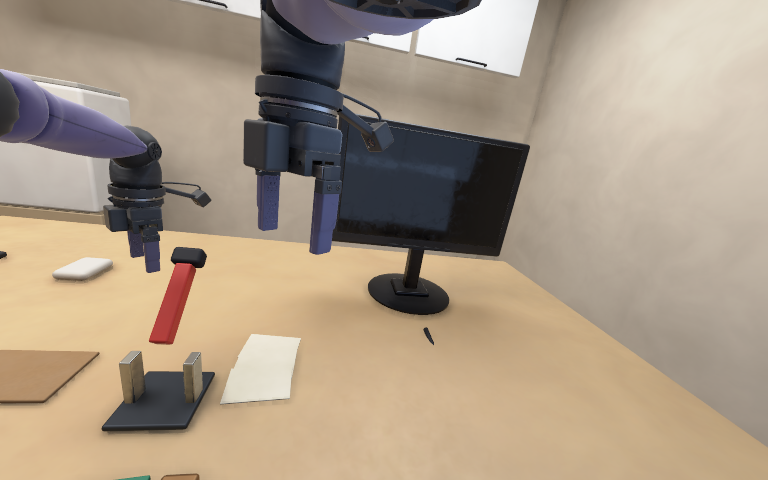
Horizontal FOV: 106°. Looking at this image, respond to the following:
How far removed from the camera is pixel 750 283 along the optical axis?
4.447 ft

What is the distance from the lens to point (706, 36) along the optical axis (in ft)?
5.295

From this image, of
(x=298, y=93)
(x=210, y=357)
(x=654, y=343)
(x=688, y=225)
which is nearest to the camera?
(x=298, y=93)

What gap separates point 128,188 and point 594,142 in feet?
9.177

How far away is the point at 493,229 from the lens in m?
1.073

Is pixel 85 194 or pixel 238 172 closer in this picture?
pixel 85 194

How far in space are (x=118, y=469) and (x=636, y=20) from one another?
326.0 cm

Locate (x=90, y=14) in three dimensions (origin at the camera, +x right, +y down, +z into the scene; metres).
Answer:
(-2.252, -1.730, 2.229)

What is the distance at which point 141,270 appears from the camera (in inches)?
39.43

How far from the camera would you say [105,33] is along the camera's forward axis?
227.7 cm

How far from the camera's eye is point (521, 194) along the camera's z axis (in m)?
3.062

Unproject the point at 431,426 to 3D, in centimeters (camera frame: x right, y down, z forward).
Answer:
(9.6, 37.9, 59.0)

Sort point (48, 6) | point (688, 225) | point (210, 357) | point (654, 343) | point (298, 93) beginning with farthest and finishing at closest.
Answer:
point (48, 6) → point (654, 343) → point (688, 225) → point (210, 357) → point (298, 93)

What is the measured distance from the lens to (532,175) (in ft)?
9.584

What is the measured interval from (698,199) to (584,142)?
0.957m

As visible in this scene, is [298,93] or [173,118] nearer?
[298,93]

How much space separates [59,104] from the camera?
0.309m

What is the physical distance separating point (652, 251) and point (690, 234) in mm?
210

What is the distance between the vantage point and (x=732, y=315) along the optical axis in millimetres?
1404

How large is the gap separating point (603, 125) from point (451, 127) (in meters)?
1.237

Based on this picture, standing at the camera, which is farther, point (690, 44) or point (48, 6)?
point (48, 6)

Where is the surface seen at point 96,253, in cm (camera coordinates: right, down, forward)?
(-105.7, 5.0, 106.8)

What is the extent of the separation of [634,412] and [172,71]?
344.5 cm
